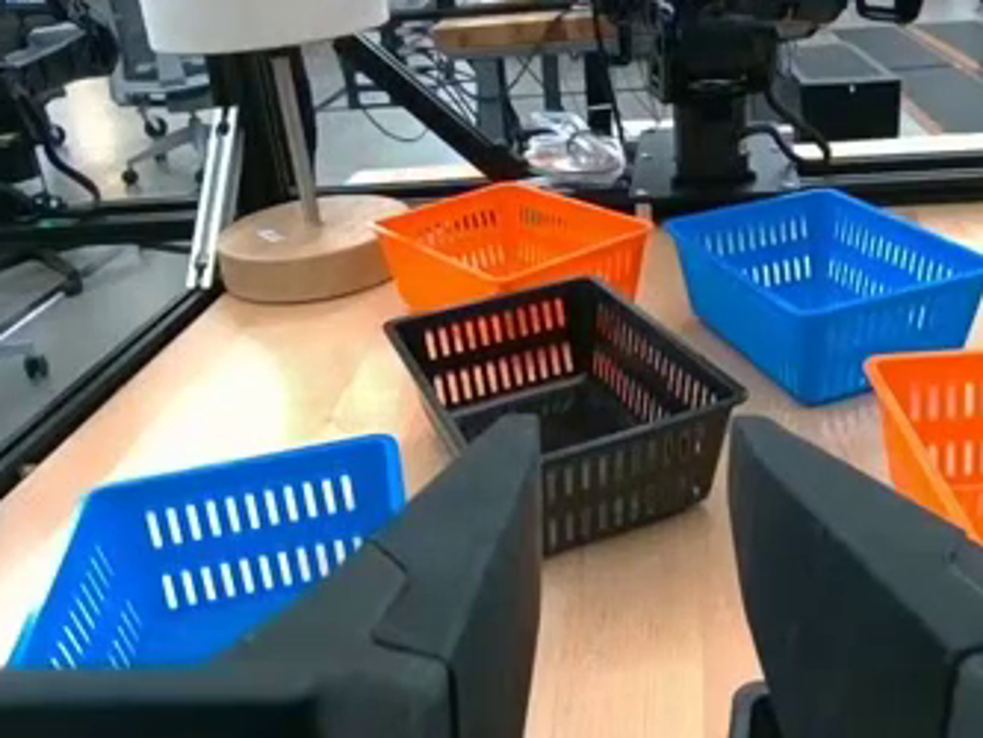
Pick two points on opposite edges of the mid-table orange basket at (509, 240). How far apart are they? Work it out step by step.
True span: about 16.3 cm
Edge pixels: (383, 253), (649, 235)
Span in the image = sqrt((649 - 383)^2 + (253 - 235)^2) = 267 px
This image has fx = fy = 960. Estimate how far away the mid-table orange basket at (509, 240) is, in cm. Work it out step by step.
Distance = focal length * true span / span in the image = 960 * 16.3 / 267 = 58.6 cm
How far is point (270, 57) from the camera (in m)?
0.65
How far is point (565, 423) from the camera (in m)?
0.46
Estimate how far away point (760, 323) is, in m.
0.48
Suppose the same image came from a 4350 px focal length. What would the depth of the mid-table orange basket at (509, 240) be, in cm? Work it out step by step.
Distance = focal length * true span / span in the image = 4350 * 16.3 / 267 = 265.6 cm
